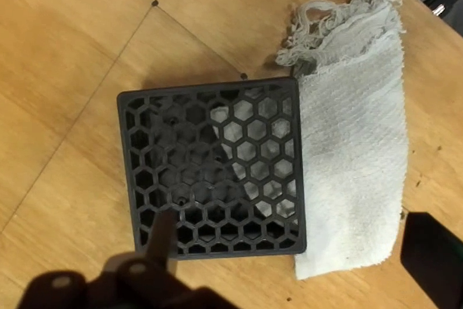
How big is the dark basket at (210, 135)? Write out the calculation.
Physical size ~ 13.4 cm
Opposite edges: (127, 179), (301, 164)
Apparent size = sqrt((301 - 127)**2 + (179 - 164)**2) = 175 px
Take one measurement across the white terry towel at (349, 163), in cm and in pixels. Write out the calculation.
Physical size ~ 22.3 cm
Opposite edges: (335, 3), (359, 266)
Apparent size = sqrt((359 - 335)**2 + (266 - 3)**2) = 264 px
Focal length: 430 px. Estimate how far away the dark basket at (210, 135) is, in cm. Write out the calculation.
Distance from the camera = focal length * physical size / apparent size = 430 * 13.4 / 175 = 32.9 cm
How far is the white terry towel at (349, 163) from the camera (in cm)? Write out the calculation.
Distance from the camera = focal length * physical size / apparent size = 430 * 22.3 / 264 = 36.3 cm
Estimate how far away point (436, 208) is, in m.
0.40
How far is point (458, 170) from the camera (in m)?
0.39
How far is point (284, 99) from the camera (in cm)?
31.5
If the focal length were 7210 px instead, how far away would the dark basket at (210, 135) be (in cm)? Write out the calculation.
Distance from the camera = focal length * physical size / apparent size = 7210 * 13.4 / 175 = 552.1 cm
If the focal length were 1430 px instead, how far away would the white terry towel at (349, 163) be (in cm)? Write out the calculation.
Distance from the camera = focal length * physical size / apparent size = 1430 * 22.3 / 264 = 120.8 cm
